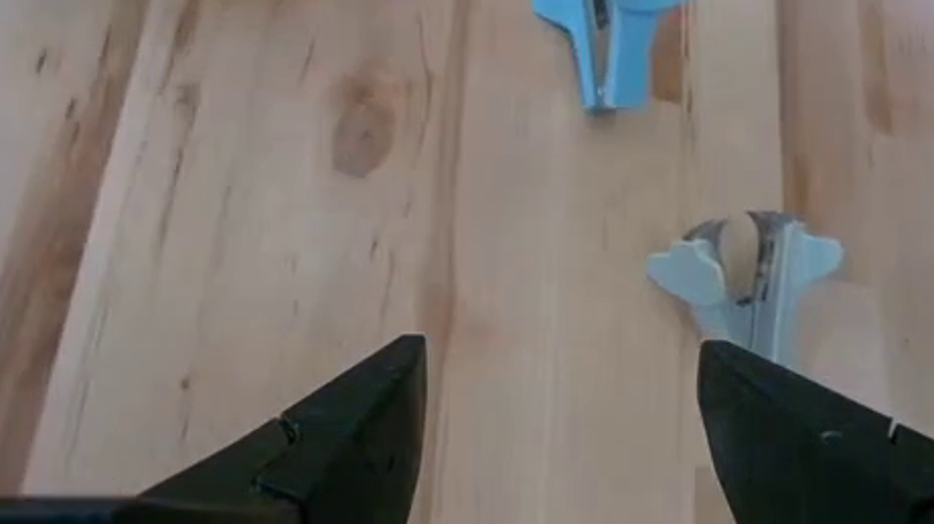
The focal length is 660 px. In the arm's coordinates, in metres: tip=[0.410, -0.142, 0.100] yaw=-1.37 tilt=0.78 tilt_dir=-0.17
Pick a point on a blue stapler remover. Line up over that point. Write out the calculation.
Blue stapler remover: pixel (612, 17)
Where the gripper would land: (436, 436)
Offset right in the picture ≈ 0.039 m
Offset up in the picture ≈ 0.123 m
Picture right, in the arm's axes = (cos(yaw), sin(yaw)) = (cos(-1.37), sin(-1.37)) = (0.199, -0.980)
Picture up, in the arm's axes = (-sin(yaw), cos(yaw)) = (0.980, 0.199)
Move = offset right · picture right + offset up · picture up = 0.039 · (0.199, -0.980) + 0.123 · (0.980, 0.199) = (0.128, -0.014) m
Goal = tip + move = (0.410, -0.142) + (0.128, -0.014) = (0.538, -0.156) m
Distance to move = √(0.128² + (-0.014)²) = 0.129 m
Lined up already (within 0.02 m)? 0.129 ≥ 0.02, so no
